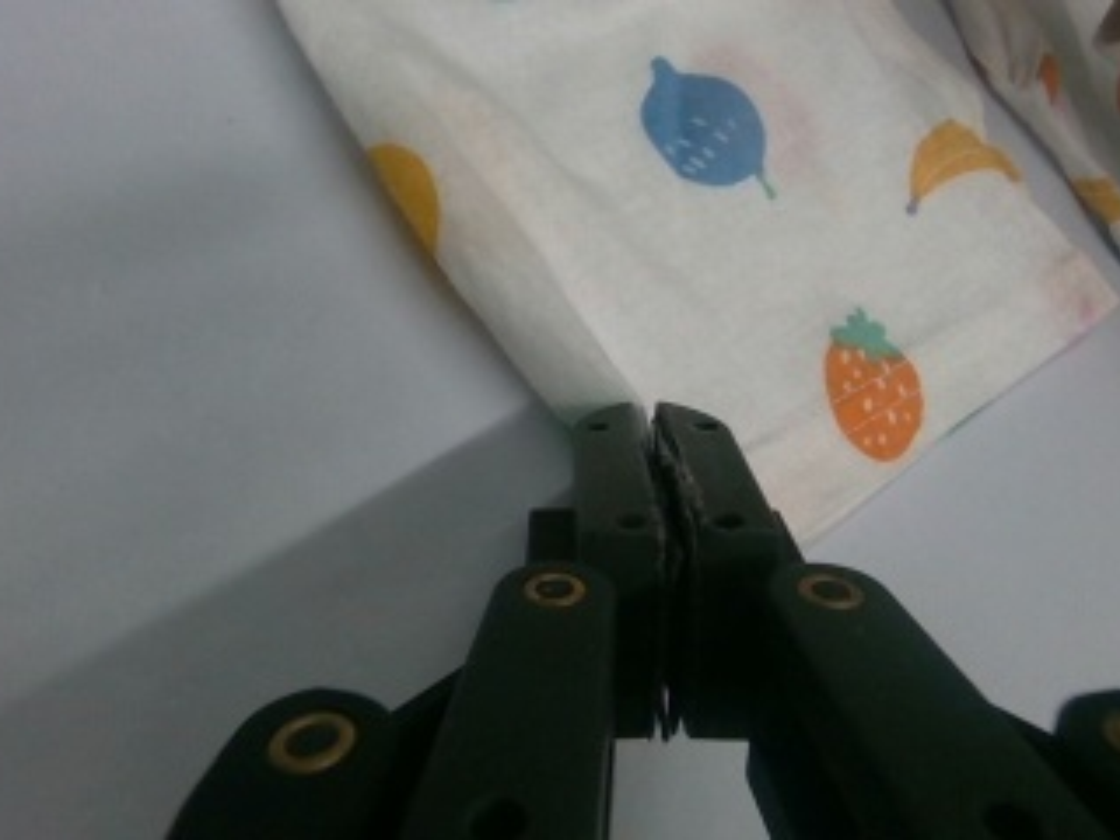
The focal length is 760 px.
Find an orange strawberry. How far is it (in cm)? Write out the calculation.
Pixel: (873, 390)
Edges: (829, 335), (909, 441)
Size in the image = sqrt((909 - 829)^2 + (441 - 335)^2) = 133 px
Actual size: about 2.5 cm
Distance from the camera = focal length * actual size / size in the image = 760 * 2.5 / 133 = 14.3 cm
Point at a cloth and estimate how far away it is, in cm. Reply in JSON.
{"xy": [733, 232], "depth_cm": 14.3}
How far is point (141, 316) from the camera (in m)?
0.097
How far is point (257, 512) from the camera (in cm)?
9.6
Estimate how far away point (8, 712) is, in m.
0.079
